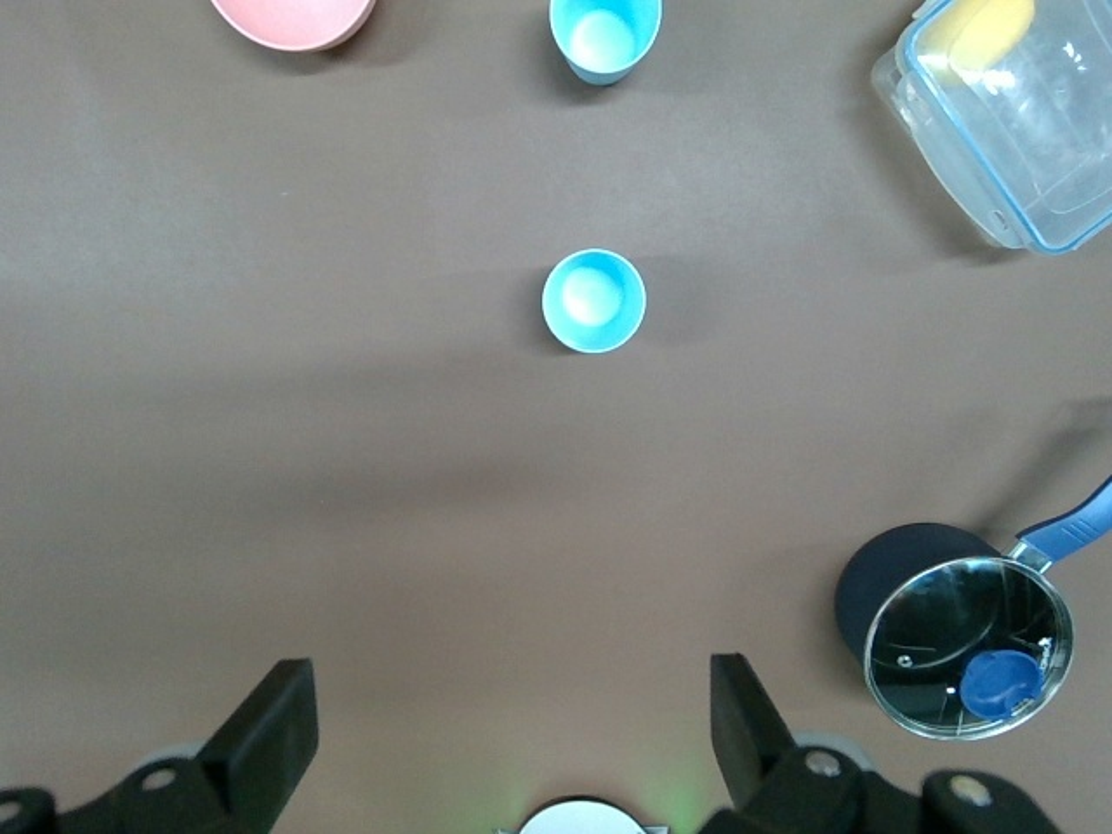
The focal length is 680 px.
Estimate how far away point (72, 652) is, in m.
0.681
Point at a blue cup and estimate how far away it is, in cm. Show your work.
Location: (603, 35)
Endpoints: (556, 42), (652, 42)
Span in pixels = 652 − 556 = 96 px
True span ≈ 7.2 cm
Depth = focal length × true span / span in pixels = 680 × 7.2 / 96 = 51.0 cm
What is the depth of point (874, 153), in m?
0.544
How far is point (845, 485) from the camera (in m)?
0.611
